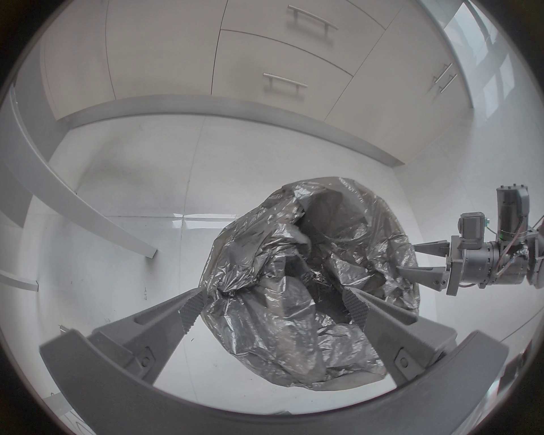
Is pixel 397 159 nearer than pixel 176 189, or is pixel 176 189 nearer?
pixel 176 189

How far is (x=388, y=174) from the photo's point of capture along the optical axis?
0.836m

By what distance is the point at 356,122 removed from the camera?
0.534 meters

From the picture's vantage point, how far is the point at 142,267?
249 millimetres

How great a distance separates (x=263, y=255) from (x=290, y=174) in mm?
446

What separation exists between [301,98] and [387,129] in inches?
19.27

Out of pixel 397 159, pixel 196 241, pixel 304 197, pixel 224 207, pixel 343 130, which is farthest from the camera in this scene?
pixel 397 159

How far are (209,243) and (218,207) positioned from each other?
9.7 centimetres

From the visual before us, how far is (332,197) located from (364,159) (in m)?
0.894

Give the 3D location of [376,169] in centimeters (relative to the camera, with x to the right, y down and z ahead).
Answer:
(65.9, -30.9, 78.3)

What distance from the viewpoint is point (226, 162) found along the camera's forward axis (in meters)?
0.435

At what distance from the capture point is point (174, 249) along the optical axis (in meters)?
0.292

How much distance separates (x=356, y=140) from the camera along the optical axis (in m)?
0.681

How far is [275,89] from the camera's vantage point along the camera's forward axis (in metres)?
0.404

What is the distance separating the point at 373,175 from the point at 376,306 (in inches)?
35.86

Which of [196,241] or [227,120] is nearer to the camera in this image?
[196,241]

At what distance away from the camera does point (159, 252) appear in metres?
0.277

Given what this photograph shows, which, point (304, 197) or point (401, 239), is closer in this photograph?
point (304, 197)

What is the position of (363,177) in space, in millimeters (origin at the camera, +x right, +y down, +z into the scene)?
(474, -212, 673)

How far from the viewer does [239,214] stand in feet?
1.247

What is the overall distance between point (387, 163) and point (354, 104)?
67.7 cm

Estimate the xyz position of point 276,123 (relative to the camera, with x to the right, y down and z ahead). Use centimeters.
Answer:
(2.2, -42.9, 59.5)

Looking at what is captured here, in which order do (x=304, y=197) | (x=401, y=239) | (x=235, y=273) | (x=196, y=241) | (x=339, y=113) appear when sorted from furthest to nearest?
(x=339, y=113)
(x=196, y=241)
(x=401, y=239)
(x=304, y=197)
(x=235, y=273)
